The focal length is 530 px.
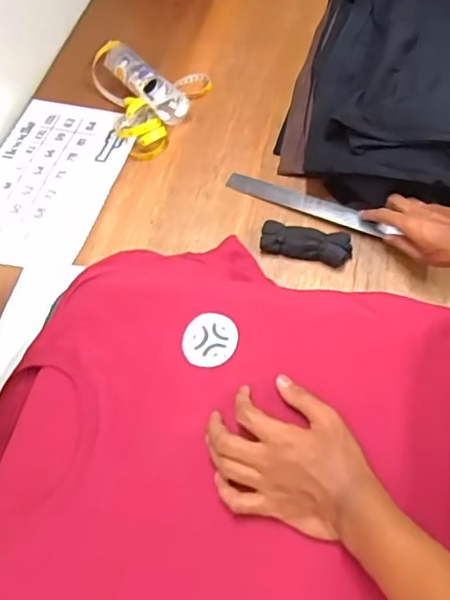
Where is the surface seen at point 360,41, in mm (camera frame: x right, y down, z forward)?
(202, -395, 725)

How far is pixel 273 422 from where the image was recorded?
1.737 feet

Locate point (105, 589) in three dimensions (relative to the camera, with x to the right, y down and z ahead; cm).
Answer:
(-9.4, 24.2, 56.5)

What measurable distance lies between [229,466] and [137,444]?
0.372 ft

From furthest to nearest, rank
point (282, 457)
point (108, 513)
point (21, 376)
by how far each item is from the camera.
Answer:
point (21, 376), point (108, 513), point (282, 457)

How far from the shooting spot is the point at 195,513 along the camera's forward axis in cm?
57.9

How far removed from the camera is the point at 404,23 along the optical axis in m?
0.715

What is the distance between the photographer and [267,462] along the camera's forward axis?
52.5cm

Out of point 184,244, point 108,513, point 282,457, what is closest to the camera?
point 282,457

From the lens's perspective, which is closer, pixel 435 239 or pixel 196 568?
pixel 196 568

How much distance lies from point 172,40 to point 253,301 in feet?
2.214

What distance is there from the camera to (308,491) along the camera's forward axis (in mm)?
517

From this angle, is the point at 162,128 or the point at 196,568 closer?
the point at 196,568

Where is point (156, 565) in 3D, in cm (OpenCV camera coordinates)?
(-5.2, 22.9, 56.7)

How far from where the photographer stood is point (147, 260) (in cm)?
71.5

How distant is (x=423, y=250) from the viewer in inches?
24.84

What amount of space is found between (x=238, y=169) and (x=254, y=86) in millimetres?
185

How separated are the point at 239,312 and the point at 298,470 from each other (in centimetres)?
18.6

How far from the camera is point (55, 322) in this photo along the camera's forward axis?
657 mm

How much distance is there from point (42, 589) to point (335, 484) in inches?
10.67

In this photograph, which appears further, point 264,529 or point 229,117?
point 229,117

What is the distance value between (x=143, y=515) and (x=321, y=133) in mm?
473

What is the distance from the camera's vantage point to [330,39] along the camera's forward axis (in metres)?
0.737
